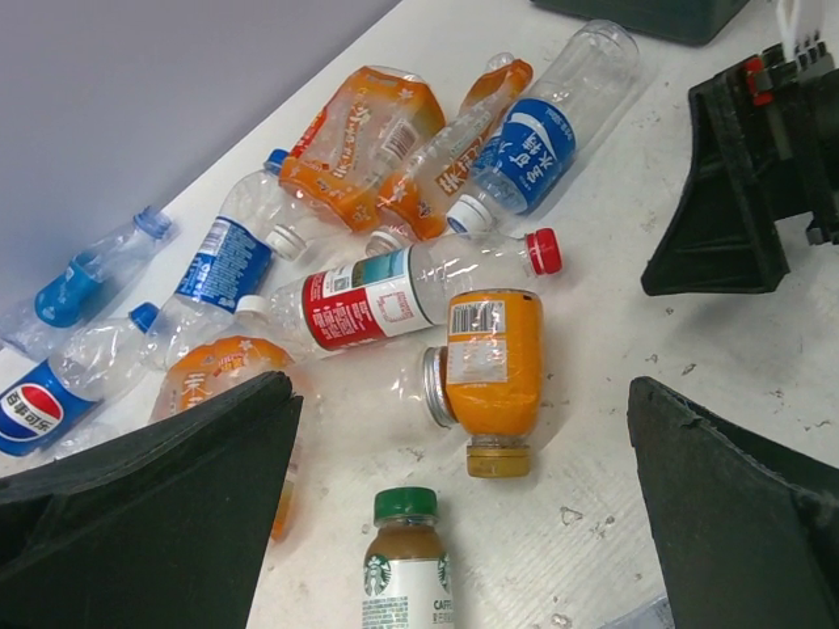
Query: If you removed whichever of the blue cap near (143, 315) or the small orange bottle near (494, 321) is further left in the image, which would remain?
Result: The small orange bottle.
Query: If this photo were rotated a full 360 degrees, would the small orange bottle near (494, 321) end up to the left or right of the blue cap near (143, 315)?
Result: Right.
